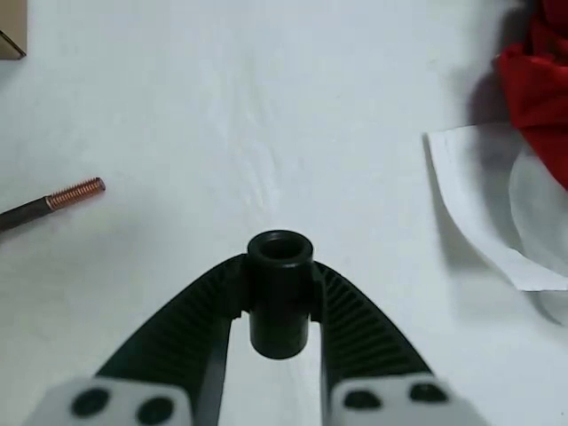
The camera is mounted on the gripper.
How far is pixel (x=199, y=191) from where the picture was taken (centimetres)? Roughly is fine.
About 24 cm.
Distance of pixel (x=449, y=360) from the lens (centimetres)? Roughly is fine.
About 24 cm.
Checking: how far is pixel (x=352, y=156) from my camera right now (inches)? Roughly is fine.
About 10 in.
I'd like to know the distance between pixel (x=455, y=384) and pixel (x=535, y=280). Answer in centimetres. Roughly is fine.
About 8 cm.
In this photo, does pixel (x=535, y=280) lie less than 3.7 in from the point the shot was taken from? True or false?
False.
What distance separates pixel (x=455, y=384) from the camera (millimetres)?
About 238 mm.
